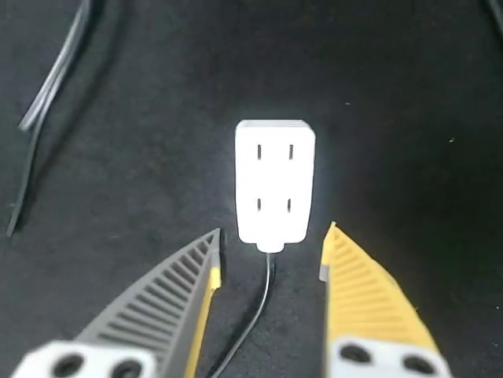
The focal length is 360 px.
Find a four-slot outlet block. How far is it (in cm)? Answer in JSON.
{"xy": [275, 181], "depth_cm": 13.5}
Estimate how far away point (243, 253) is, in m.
0.172
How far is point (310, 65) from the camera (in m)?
0.140
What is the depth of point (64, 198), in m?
0.167
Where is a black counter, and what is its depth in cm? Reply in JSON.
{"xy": [409, 94], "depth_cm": 14.2}
